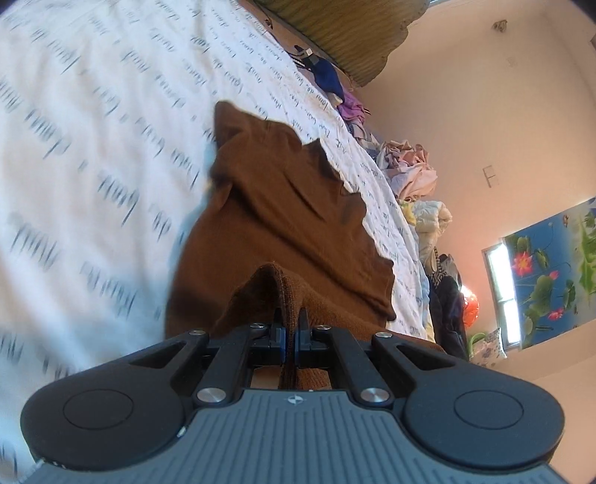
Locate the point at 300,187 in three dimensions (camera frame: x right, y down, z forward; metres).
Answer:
(0.009, -0.085, 0.363)

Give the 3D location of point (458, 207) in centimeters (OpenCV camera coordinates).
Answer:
(135.9, -35.9, 199.0)

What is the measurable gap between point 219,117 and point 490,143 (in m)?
2.314

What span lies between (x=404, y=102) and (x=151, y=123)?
2.286 m

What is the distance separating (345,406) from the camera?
0.056 m

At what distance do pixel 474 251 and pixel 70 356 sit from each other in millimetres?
2548

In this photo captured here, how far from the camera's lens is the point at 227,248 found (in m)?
0.235

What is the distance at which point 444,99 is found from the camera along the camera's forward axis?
5.799 feet

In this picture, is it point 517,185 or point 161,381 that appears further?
point 517,185

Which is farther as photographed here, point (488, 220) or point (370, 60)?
point (488, 220)

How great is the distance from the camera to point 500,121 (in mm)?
1605

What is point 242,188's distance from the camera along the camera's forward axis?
0.260m

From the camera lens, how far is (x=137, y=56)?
0.630ft

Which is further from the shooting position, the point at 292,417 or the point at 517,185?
the point at 517,185

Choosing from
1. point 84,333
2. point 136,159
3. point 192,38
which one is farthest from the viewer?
point 192,38

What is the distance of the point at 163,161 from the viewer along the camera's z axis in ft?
0.685

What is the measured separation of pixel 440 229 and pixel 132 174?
3.898 ft

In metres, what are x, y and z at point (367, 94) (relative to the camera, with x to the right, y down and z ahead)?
(0.623, -1.329, 2.044)

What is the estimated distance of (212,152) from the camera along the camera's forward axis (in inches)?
10.46

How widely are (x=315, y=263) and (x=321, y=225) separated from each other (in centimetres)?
6.7

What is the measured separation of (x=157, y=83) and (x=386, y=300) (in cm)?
45.5

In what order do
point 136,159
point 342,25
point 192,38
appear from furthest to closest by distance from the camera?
point 342,25 → point 192,38 → point 136,159

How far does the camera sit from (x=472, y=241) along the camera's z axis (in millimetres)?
2015
